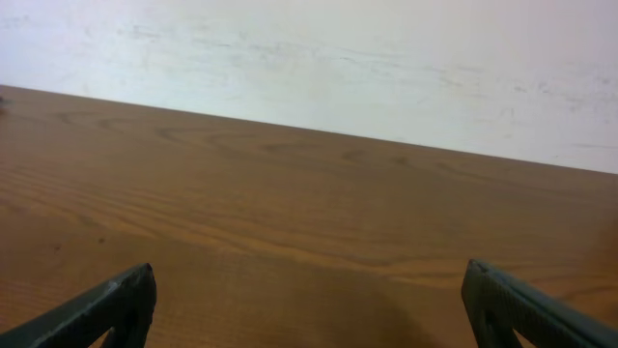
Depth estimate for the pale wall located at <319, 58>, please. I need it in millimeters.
545 millimeters or so.
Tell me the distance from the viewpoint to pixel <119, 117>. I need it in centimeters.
It's about 58.3 centimeters away.
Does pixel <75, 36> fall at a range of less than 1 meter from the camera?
Yes.
